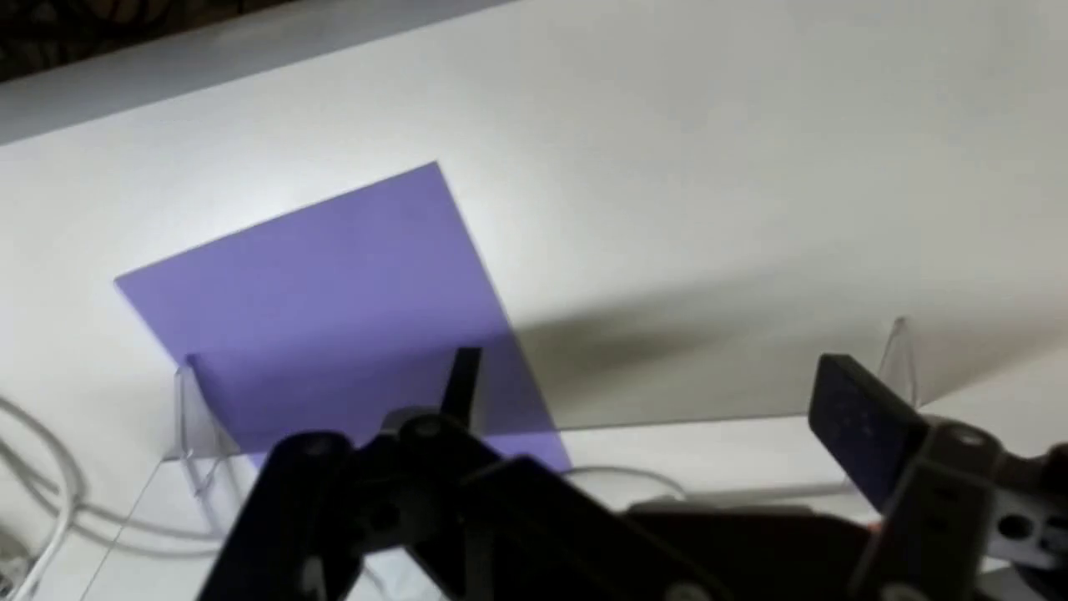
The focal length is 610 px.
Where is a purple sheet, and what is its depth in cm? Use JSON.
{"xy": [333, 284], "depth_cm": 47.3}
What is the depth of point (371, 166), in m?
0.438
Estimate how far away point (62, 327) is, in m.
0.459
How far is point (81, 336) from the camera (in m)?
0.465
